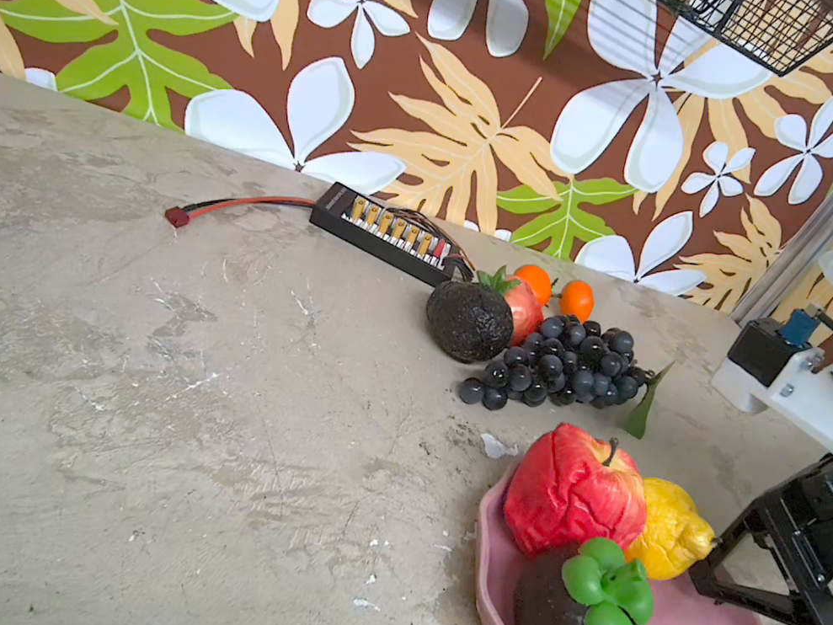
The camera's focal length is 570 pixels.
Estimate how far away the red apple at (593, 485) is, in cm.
29.8
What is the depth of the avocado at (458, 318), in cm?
44.2
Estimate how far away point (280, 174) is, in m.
0.557
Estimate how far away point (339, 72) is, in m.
0.570
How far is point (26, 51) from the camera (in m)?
0.501
